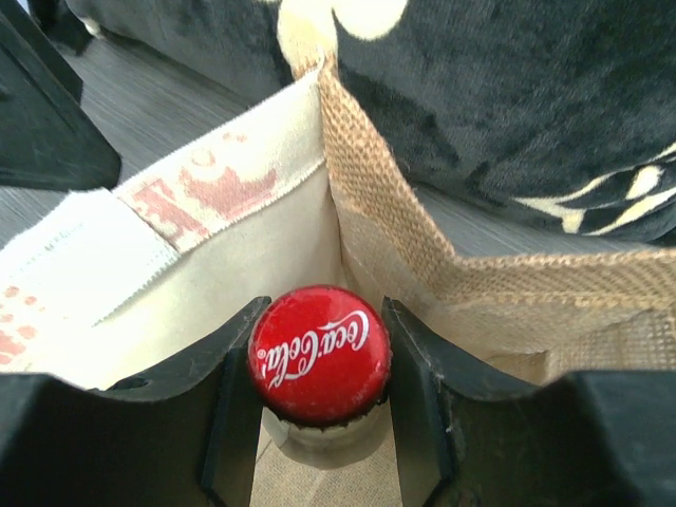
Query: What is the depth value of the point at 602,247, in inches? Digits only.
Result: 14.1
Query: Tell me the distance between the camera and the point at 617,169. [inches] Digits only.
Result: 10.0
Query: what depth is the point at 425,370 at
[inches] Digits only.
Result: 3.3
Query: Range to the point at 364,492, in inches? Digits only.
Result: 11.8
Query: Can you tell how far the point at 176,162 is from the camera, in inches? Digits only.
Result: 4.5
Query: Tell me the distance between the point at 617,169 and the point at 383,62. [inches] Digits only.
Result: 6.3
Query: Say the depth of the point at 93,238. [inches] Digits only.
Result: 4.5
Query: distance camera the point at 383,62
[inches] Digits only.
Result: 8.9
